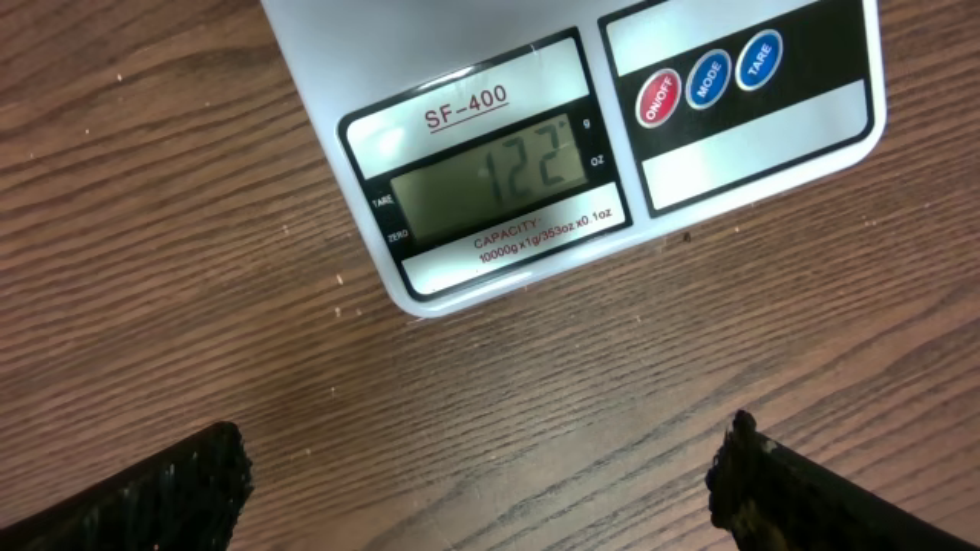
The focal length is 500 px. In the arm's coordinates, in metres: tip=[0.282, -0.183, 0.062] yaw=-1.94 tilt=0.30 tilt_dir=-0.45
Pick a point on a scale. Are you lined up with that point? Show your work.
Scale: pixel (458, 55)
Going straight down, the gripper lands at: (484, 346)
Error right in the image ≈ -0.008 m
Error up in the image ≈ 0.085 m
Image right, in the arm's axes = (cos(yaw), sin(yaw)) = (cos(-1.94), sin(-1.94)) = (-0.361, -0.933)
Image up, in the arm's axes = (-sin(yaw), cos(yaw)) = (0.933, -0.361)
Move = error right · image right + error up · image up = -0.008 · (-0.361, -0.933) + 0.085 · (0.933, -0.361) = (0.082, -0.023) m
New position = tip + move = (0.282, -0.183) + (0.082, -0.023) = (0.364, -0.206) m
Length of the move = √(0.082² + (-0.023)²) = 0.085 m
Lined up (within 0.02 m)? 0.085 ≥ 0.02, so no
